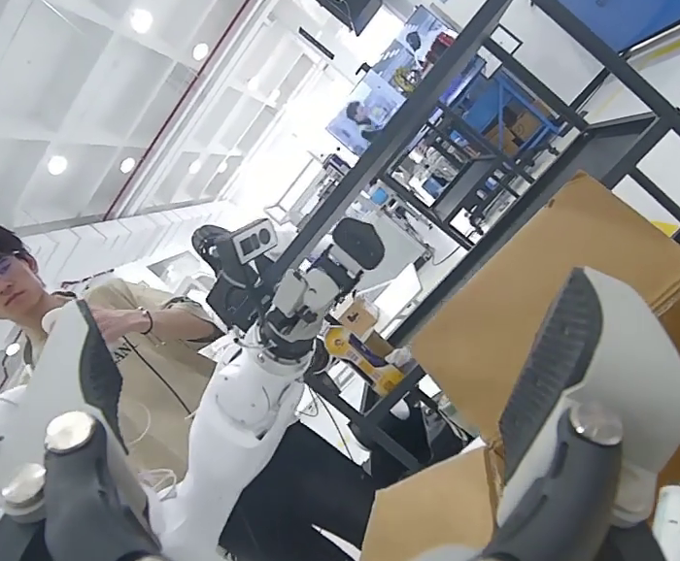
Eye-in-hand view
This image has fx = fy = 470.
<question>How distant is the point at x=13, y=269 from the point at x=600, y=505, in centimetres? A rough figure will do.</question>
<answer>Estimated: 131 centimetres.</answer>
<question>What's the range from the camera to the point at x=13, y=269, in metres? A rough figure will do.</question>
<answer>About 1.09 metres from the camera.</answer>
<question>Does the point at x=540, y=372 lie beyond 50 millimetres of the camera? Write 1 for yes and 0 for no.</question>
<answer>1</answer>
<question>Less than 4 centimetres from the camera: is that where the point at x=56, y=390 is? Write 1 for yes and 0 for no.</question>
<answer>0</answer>
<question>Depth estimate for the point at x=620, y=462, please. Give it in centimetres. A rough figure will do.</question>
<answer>It's roughly 7 centimetres from the lens.</answer>
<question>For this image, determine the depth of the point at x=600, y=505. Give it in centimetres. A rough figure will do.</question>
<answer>Around 7 centimetres.</answer>
